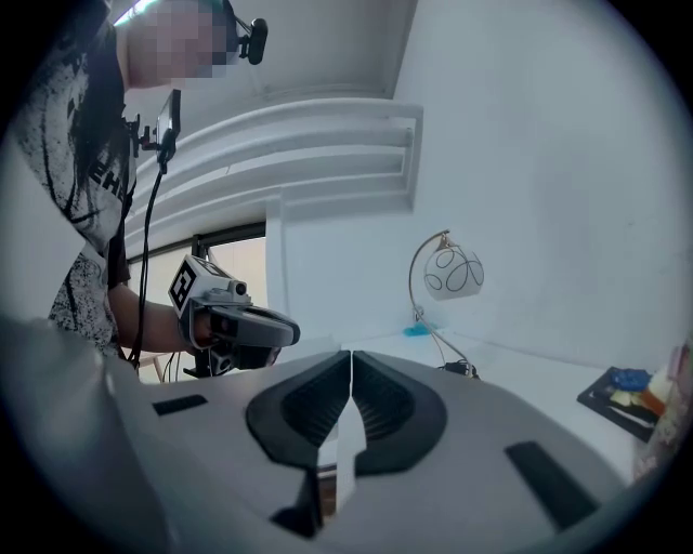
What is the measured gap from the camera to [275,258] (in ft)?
3.169

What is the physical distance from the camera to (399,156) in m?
1.055

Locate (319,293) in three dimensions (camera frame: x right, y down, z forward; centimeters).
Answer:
(-18.1, 13.1, 98.6)

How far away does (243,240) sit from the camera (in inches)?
50.49

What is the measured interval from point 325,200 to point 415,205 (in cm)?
62.9

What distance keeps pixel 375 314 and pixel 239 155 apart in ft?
4.432

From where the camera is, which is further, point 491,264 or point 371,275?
point 371,275

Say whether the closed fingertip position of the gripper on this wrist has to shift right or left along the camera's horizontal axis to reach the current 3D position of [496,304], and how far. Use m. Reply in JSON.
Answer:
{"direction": "right", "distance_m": 0.566}

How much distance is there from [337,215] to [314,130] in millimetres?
567

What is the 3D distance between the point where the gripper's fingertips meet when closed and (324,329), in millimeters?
911

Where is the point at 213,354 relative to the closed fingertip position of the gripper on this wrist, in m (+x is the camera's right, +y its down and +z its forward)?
(-0.170, 0.054, 0.057)

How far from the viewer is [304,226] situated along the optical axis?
41.29 inches

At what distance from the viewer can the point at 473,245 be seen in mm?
591

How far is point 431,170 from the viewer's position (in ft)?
2.546

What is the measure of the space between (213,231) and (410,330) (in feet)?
5.988

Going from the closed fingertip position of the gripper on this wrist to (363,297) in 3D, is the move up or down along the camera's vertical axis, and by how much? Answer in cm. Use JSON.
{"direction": "down", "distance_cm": 9.8}

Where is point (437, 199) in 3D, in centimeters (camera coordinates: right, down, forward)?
(48.2, -39.8, 78.4)

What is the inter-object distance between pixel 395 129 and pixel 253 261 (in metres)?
1.447

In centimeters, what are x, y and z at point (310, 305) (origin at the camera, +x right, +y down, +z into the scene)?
(-24.0, 20.3, 97.1)

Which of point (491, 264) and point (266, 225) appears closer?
point (491, 264)

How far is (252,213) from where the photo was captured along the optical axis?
1.150m

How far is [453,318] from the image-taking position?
2.568 feet

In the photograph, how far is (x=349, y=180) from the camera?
3.691 feet

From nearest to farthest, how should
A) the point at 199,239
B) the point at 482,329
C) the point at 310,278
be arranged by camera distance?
the point at 482,329, the point at 310,278, the point at 199,239

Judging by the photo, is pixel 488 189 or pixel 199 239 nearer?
pixel 488 189

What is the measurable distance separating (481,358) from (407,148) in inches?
51.04

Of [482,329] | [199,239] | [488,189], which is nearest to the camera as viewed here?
[488,189]
